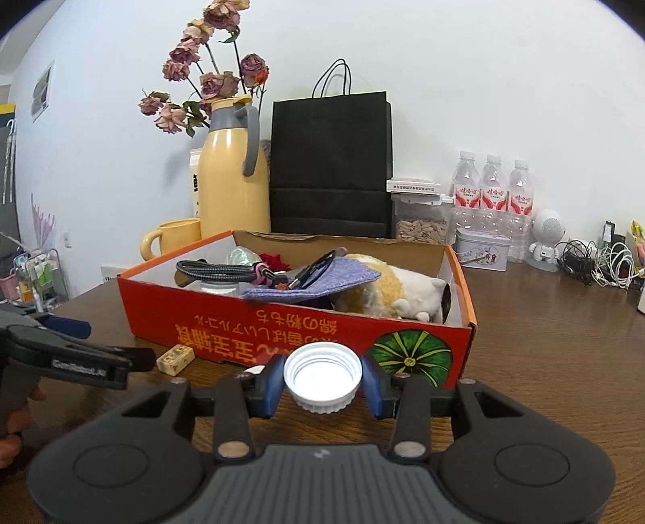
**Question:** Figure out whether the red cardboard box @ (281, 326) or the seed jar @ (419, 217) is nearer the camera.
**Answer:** the red cardboard box

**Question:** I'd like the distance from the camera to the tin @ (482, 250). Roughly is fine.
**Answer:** about 50 cm

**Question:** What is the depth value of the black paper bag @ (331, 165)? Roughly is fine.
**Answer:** about 57 cm

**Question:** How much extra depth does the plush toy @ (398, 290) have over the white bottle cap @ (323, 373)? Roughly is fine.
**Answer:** about 10 cm

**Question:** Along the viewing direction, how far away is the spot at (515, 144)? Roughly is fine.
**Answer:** about 51 cm

